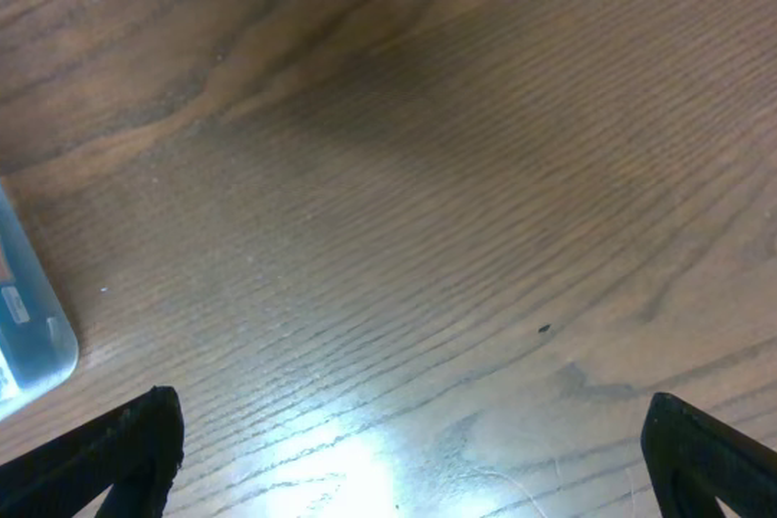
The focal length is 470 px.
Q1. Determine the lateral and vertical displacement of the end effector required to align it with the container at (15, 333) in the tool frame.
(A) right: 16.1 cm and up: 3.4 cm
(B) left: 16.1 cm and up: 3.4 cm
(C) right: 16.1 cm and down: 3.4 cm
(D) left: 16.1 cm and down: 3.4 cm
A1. (D)

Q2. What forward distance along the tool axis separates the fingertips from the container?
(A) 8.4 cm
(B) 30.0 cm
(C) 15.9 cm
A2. (A)

